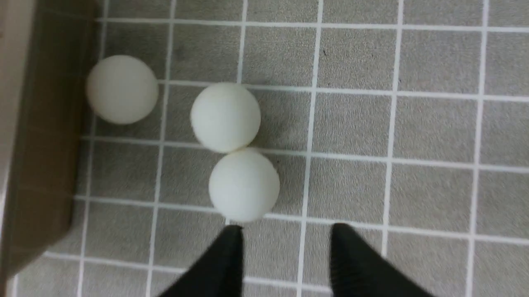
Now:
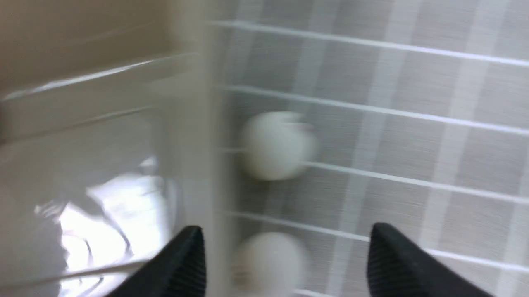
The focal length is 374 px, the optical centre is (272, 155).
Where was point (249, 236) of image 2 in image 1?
hidden
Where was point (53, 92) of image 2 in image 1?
out of view
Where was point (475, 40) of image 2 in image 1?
out of view
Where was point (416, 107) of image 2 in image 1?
out of view
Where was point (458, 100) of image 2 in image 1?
out of view
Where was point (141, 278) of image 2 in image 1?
on the gripper
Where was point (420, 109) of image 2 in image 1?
out of view
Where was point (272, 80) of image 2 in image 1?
out of view
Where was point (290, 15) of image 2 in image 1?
out of view
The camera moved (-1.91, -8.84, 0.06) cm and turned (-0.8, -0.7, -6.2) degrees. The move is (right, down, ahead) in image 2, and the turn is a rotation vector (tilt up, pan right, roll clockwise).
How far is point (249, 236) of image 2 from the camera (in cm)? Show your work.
Match in image 1: hidden, so can't triangulate
Depth by eye ~ 24.5 cm
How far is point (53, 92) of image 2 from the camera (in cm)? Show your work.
Match in image 1: out of view, so can't triangulate
Depth by eye ~ 26.6 cm
